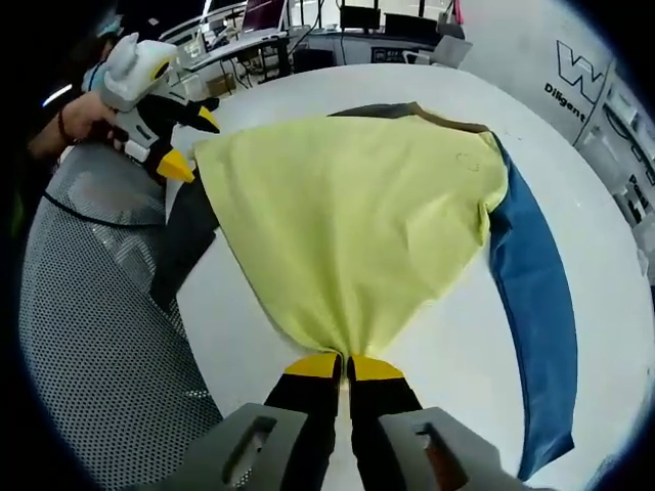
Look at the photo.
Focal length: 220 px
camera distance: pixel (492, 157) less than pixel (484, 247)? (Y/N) N
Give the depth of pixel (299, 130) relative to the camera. 9.0 in
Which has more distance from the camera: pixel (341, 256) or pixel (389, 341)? pixel (341, 256)
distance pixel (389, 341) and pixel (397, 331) 0.3 in
